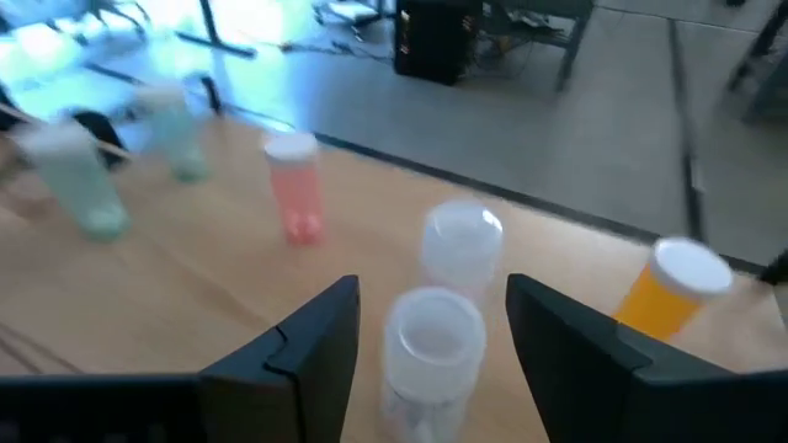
> Looking at the image, is the orange bottle located at (672, 289) situated on the gripper's left or right?
Right for the orange bottle located at (672, 289).
> What's the range from the camera to the orange bottle located at (672, 289)? No need to be exact.
Estimated at 14 cm.
> The pink bottle located at (293, 185) right of the gripper?
nope
> How much distance separates the camera from the pink bottle located at (293, 185)? No need to be exact.
Roughly 20 cm.
